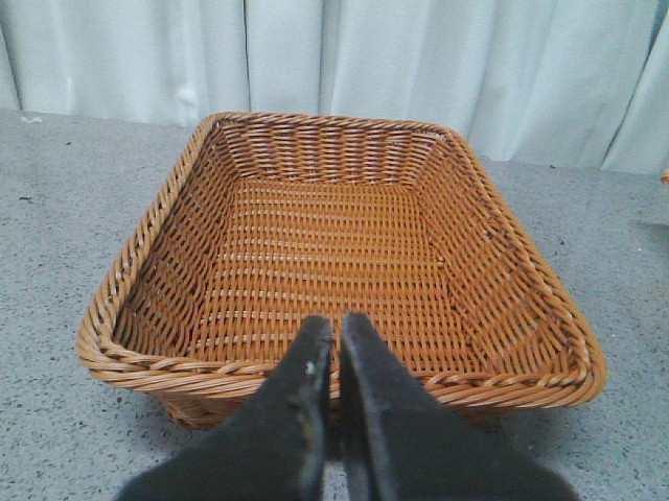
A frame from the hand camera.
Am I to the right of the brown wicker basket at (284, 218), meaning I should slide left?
yes
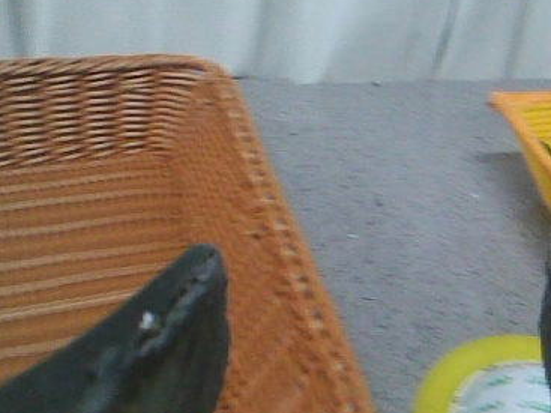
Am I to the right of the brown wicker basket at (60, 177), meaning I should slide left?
yes
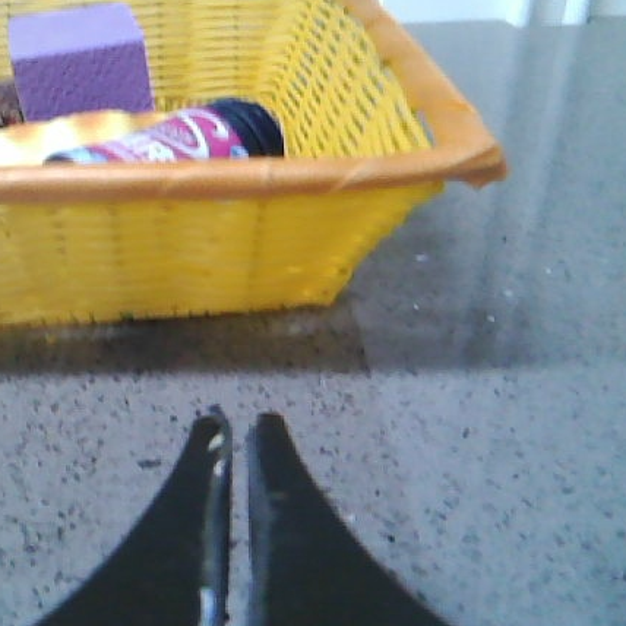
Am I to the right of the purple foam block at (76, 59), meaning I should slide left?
yes
